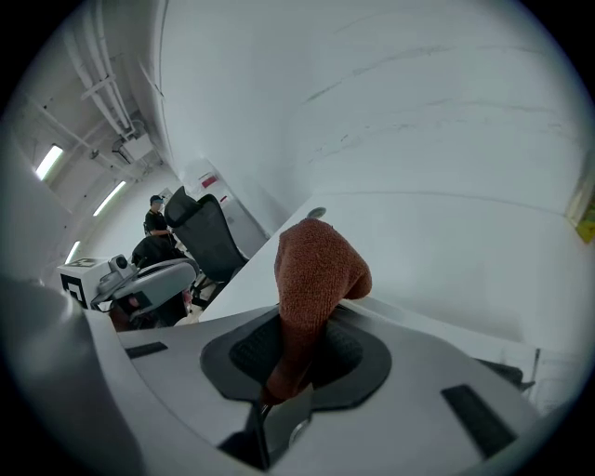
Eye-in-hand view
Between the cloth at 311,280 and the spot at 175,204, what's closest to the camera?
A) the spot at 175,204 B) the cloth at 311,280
B) the cloth at 311,280
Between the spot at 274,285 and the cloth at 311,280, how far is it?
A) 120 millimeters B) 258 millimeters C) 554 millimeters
B) 258 millimeters
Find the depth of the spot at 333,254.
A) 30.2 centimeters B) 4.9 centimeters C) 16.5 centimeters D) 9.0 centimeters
D) 9.0 centimeters
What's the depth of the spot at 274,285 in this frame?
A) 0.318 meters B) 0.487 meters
A) 0.318 meters
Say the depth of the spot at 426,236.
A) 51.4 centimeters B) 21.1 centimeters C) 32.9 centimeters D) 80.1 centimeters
B) 21.1 centimeters
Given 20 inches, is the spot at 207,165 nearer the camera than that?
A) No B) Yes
A) No
